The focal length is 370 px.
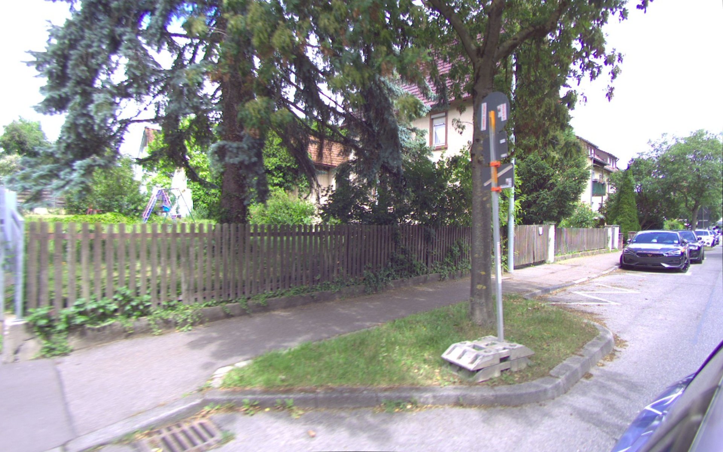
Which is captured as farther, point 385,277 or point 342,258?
point 385,277

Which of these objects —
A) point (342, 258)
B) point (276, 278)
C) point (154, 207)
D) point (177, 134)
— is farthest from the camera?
point (154, 207)

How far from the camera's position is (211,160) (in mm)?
4713

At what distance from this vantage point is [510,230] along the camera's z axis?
1136 cm

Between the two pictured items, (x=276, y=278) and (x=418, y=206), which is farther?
(x=418, y=206)

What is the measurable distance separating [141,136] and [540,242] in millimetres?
12687

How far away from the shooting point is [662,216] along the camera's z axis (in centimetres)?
3237

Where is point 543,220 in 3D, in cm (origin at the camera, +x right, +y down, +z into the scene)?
(781, -3, 1566)

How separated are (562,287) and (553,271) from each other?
279 cm

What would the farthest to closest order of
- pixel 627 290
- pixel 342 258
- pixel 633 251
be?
1. pixel 633 251
2. pixel 627 290
3. pixel 342 258

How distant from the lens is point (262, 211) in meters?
19.2

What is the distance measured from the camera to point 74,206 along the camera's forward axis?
22265mm

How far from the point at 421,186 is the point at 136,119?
568 centimetres

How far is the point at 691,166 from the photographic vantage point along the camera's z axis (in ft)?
82.2

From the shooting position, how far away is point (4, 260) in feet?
13.0

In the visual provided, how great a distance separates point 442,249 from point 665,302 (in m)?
4.42

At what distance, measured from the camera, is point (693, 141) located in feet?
83.4

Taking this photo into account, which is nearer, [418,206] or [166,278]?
[166,278]

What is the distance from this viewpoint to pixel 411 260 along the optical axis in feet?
27.1

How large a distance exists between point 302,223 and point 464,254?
5.27 metres

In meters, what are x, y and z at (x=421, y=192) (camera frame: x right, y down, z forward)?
(1.40, -0.61, 7.99)

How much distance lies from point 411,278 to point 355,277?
167 cm

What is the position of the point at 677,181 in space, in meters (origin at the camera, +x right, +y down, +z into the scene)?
(23.10, -2.77, 26.92)
